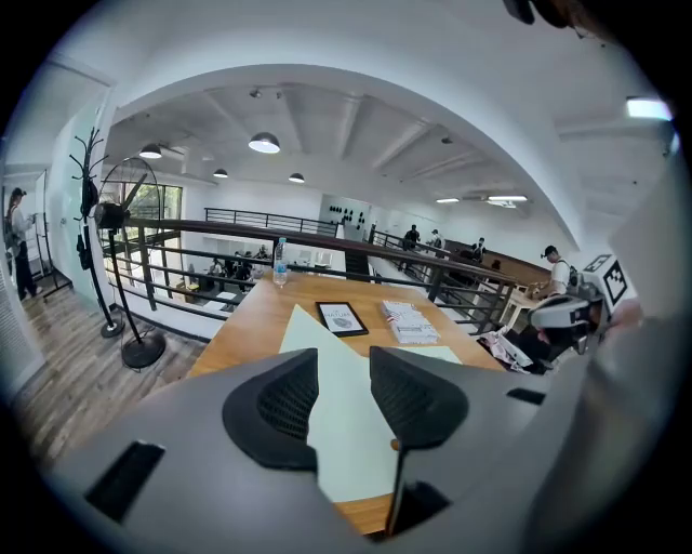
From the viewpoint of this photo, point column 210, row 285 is 494.9 cm away.
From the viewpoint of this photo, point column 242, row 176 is 524.2 cm away.
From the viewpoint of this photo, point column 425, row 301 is 93.1 cm away.
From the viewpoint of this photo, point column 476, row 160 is 294.1 cm away.
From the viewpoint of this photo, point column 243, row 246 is 599.6 cm away.
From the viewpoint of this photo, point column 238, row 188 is 561.5 cm away.
